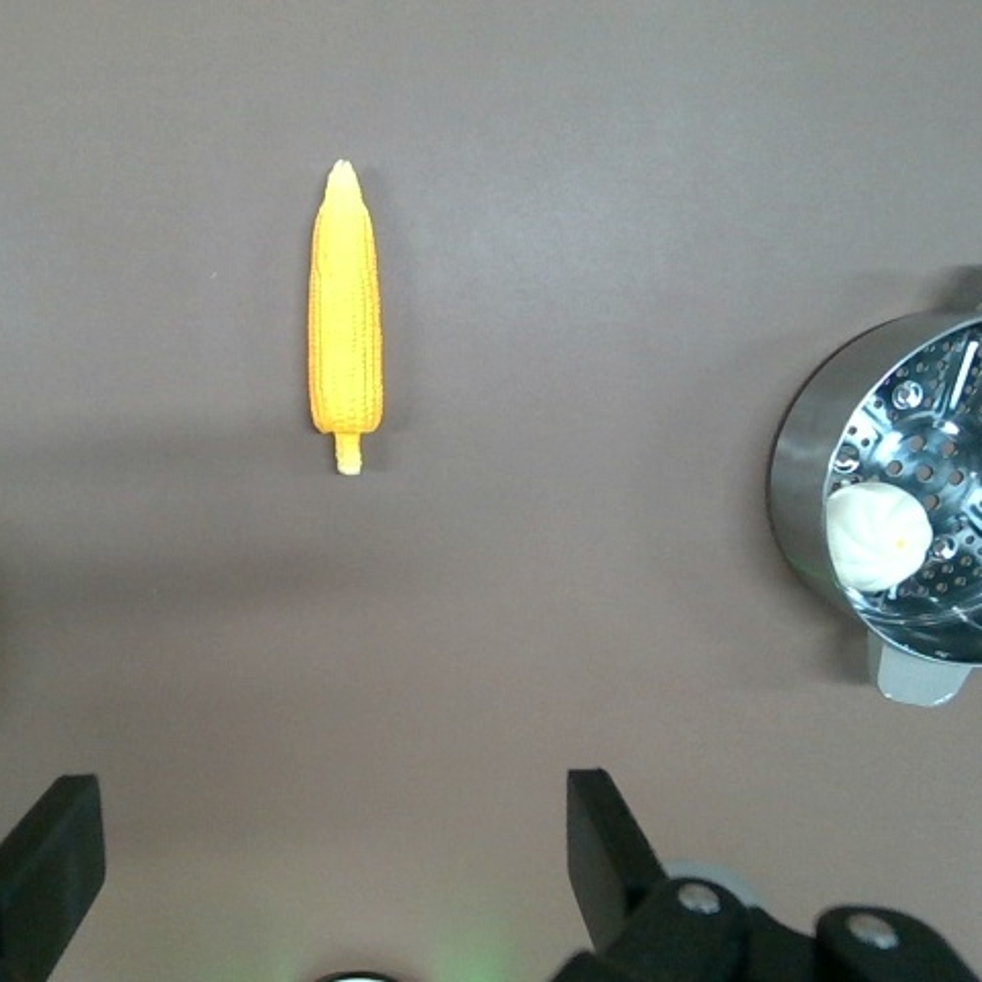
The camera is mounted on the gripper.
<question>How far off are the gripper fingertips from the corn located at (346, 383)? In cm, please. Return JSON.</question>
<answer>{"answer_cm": 39.5}</answer>
